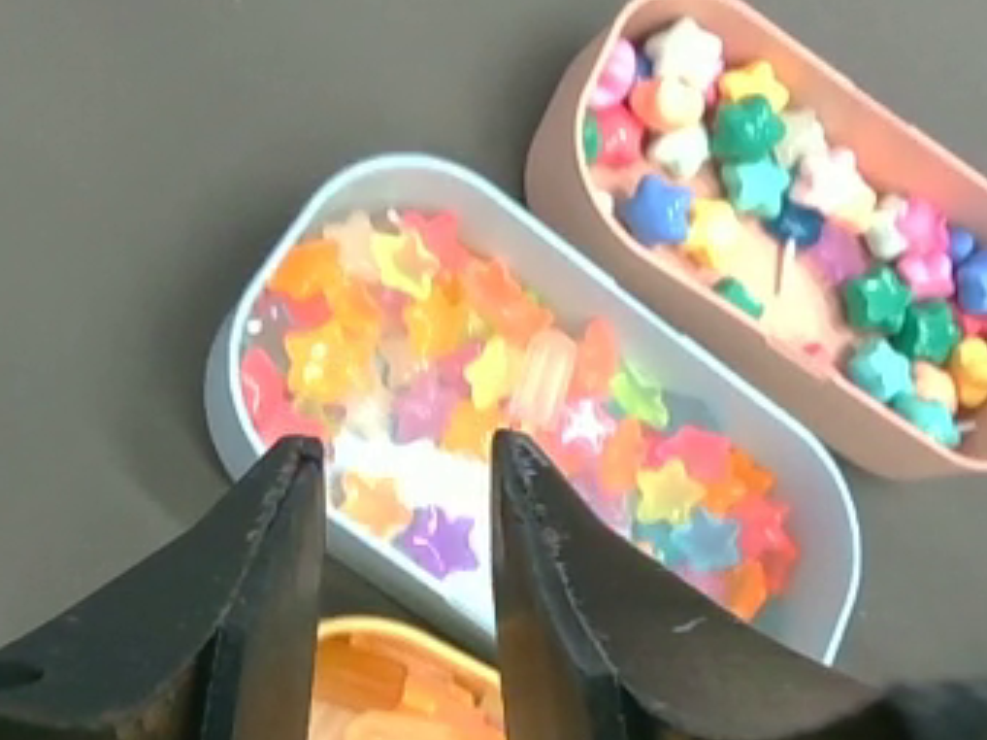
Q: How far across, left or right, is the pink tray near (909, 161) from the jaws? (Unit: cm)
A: For the pink tray near (909, 161): 17.2 cm right.
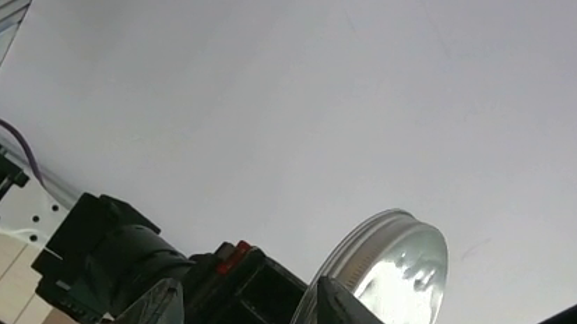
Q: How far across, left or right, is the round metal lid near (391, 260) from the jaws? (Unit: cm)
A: For the round metal lid near (391, 260): 4.3 cm right.
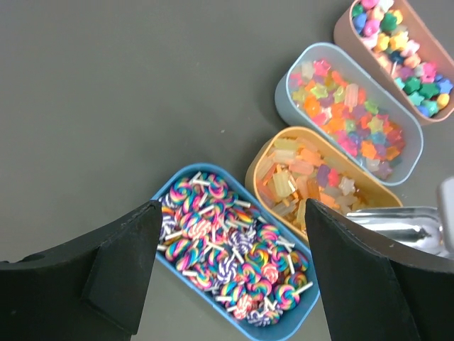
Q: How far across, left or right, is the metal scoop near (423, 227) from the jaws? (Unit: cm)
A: For the metal scoop near (423, 227): 18.3 cm right.
